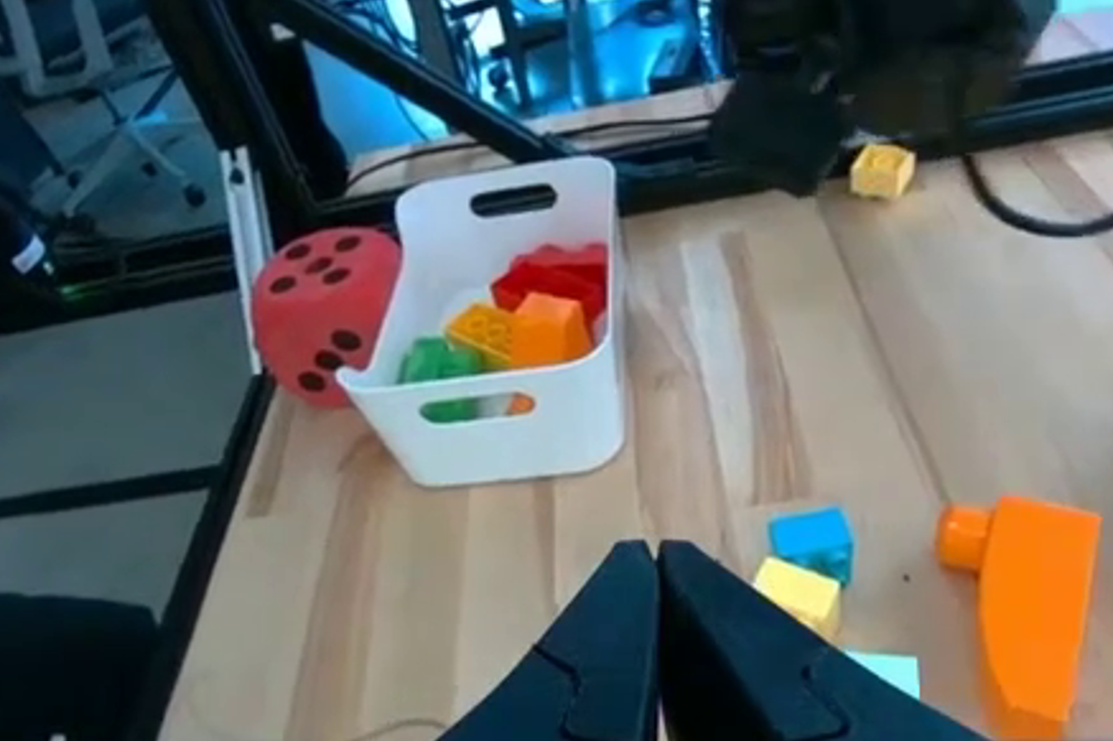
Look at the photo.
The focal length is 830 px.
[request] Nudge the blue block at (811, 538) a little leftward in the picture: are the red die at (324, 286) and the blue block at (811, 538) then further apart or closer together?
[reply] closer together
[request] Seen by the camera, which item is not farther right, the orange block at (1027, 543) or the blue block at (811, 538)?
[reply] the blue block
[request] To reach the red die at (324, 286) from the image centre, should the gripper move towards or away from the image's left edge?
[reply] towards
